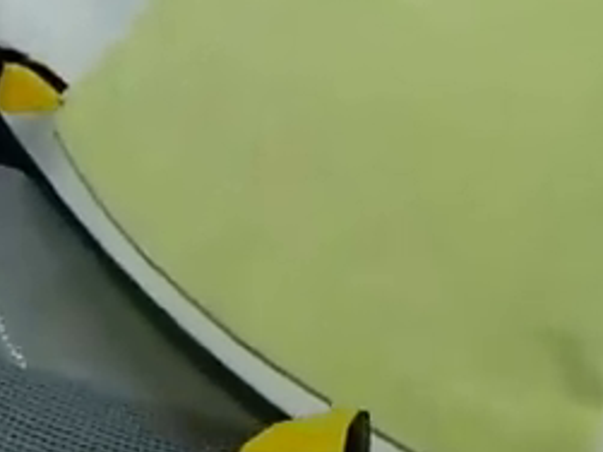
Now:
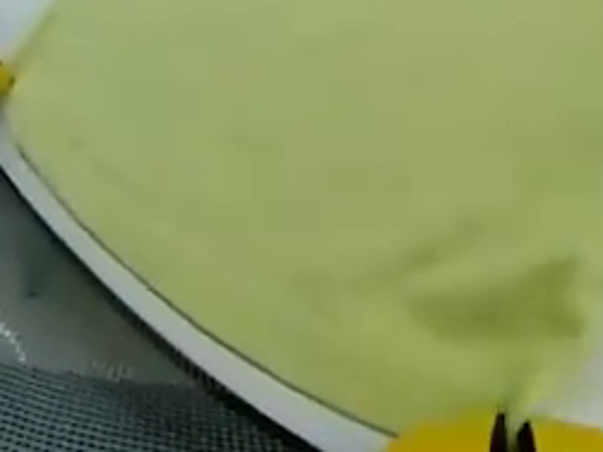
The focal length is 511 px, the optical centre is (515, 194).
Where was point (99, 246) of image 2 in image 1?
[154, 275]
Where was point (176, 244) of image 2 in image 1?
[233, 281]
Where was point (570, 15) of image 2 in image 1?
[594, 104]
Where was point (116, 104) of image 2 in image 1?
[174, 147]
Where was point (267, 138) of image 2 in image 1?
[323, 196]
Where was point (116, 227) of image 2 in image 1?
[172, 260]
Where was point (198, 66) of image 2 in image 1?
[256, 122]
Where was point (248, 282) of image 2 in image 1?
[301, 321]
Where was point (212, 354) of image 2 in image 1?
[262, 381]
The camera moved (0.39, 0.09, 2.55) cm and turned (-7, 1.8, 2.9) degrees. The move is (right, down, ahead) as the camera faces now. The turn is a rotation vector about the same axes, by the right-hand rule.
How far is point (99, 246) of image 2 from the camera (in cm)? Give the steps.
Same point in image 1: (154, 275)
Lens distortion: too large to triangulate
Estimated depth ≈ 15.0 cm
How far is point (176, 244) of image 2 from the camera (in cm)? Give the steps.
Same point in image 1: (233, 281)
Lens distortion: too large to triangulate
Estimated depth ≈ 14.7 cm
